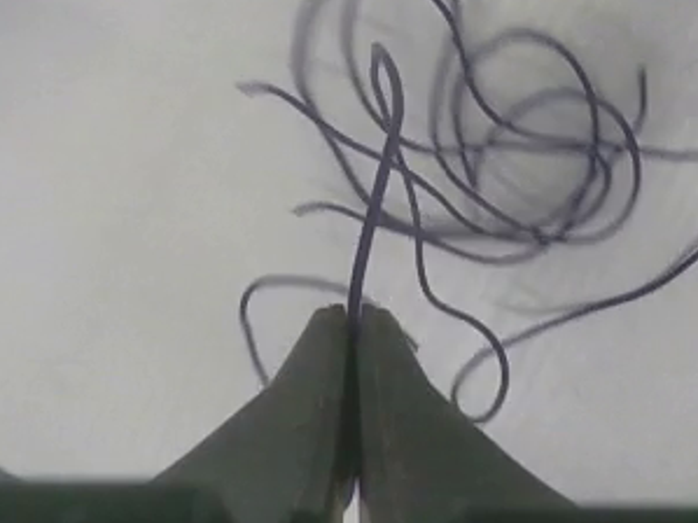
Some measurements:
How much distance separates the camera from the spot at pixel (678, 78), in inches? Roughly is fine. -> Roughly 10 inches.
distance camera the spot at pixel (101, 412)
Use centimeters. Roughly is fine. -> Roughly 33 centimeters.
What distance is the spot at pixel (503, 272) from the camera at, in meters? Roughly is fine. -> Roughly 0.27 meters.
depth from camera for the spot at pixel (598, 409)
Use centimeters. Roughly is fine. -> Roughly 27 centimeters.
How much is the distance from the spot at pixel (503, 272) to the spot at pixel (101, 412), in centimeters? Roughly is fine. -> Roughly 15 centimeters.
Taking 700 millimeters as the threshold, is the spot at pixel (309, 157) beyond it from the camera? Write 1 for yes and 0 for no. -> 0
